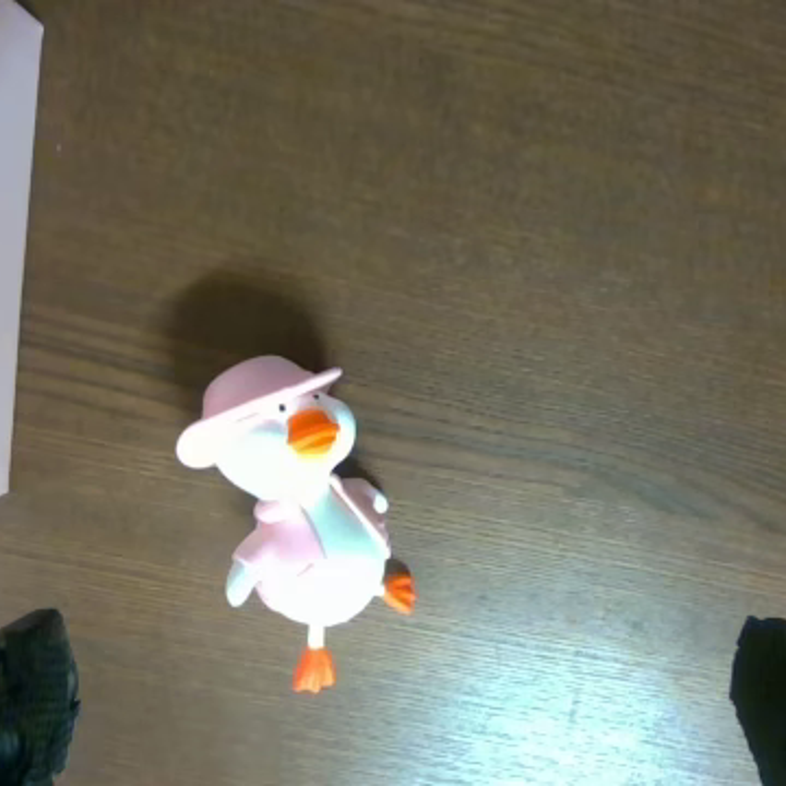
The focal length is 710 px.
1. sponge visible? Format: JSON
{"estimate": false}
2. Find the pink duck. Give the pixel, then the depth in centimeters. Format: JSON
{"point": [293, 514], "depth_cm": 26}
